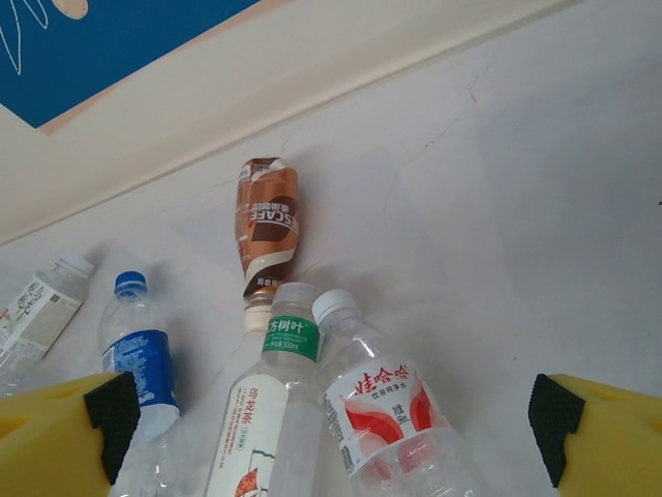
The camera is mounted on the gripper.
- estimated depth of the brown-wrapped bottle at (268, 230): 352 mm
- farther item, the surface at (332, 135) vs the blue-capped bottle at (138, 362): the surface at (332, 135)
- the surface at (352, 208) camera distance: 386 mm
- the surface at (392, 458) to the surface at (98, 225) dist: 561 mm
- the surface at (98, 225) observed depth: 597 mm
